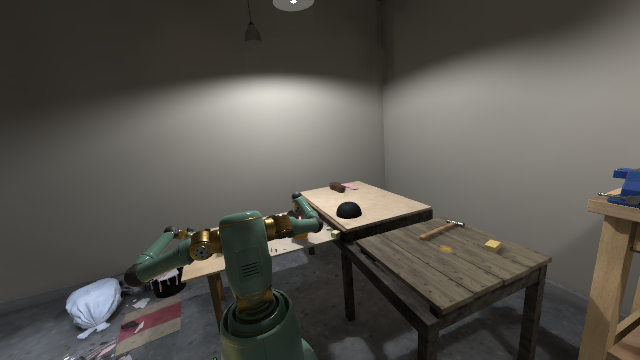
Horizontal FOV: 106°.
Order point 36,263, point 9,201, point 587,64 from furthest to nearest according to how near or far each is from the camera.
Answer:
1. point 36,263
2. point 9,201
3. point 587,64

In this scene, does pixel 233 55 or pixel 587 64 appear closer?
pixel 587 64

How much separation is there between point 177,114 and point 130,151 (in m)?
0.50

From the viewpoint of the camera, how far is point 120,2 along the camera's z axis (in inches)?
74.65

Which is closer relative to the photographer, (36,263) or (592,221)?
(592,221)

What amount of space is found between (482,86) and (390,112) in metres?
1.09

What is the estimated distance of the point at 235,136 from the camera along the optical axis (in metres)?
2.38

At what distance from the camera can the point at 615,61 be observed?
1.21m

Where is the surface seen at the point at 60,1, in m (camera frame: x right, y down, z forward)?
(-1.883, -1.295, 1.774)

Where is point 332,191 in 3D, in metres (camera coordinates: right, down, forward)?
(0.114, 0.105, 2.228)

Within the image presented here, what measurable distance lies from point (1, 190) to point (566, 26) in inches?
153.46

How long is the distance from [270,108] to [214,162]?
0.76m

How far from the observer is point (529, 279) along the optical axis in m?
1.05

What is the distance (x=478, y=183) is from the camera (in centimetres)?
198.4

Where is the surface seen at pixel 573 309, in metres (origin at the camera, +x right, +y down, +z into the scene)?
(1.560, 0.797, 1.504)

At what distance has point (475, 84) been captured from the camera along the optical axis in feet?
6.15

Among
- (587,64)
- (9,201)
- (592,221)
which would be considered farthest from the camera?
(9,201)

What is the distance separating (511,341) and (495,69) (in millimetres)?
1719

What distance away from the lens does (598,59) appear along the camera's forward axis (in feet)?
4.15

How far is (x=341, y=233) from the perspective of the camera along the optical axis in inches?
58.71

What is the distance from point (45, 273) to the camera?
201.8cm

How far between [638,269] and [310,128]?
2.45 metres

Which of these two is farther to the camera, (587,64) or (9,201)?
(9,201)
